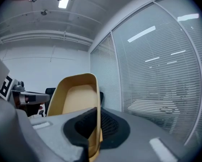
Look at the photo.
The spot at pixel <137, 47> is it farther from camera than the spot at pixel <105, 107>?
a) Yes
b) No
b) No
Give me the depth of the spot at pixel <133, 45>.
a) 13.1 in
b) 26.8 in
b) 26.8 in
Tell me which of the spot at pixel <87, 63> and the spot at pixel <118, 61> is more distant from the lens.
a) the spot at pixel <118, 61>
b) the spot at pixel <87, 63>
b) the spot at pixel <87, 63>
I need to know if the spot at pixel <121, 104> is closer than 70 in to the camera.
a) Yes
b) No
a) Yes
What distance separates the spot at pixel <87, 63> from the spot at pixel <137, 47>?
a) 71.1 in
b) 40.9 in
a) 71.1 in
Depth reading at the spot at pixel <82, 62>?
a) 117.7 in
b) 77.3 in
b) 77.3 in
